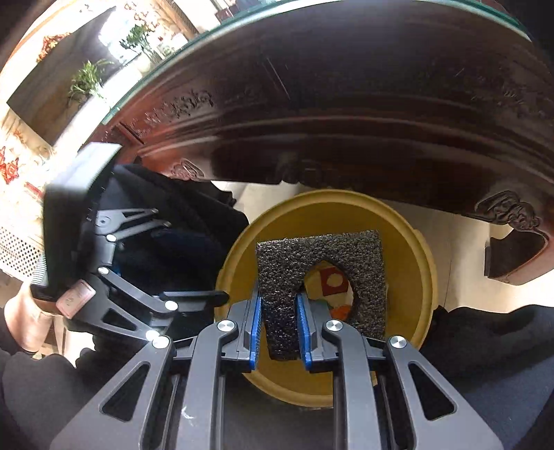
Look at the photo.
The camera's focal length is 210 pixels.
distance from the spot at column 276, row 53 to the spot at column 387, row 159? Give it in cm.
16.2

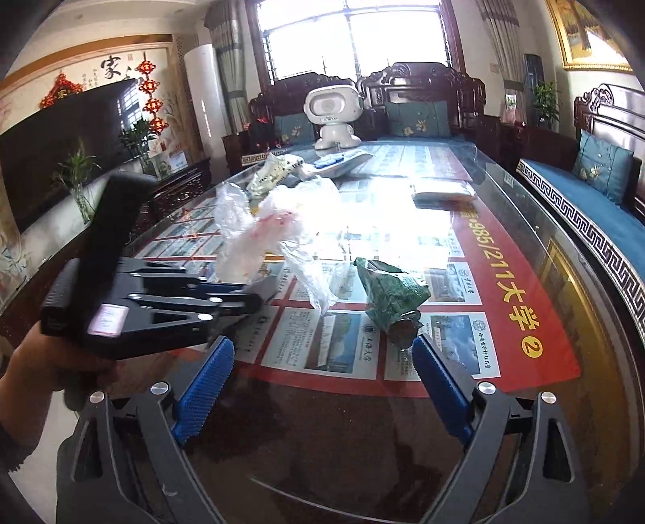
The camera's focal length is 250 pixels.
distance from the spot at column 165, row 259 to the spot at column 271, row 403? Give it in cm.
35.7

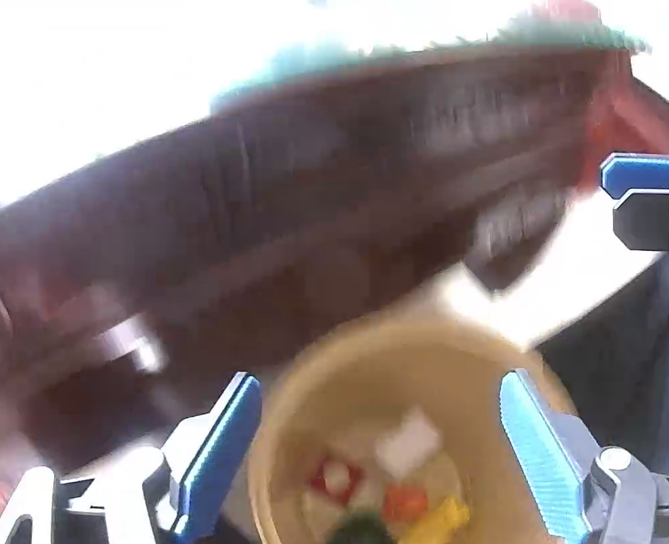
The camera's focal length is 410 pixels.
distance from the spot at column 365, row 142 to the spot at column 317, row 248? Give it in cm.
8.0

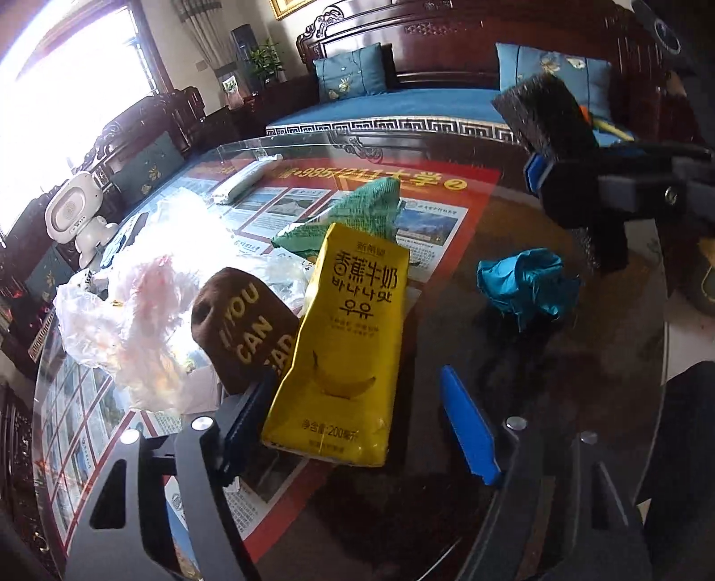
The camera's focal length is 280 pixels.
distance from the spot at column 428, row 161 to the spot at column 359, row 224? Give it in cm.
21.1

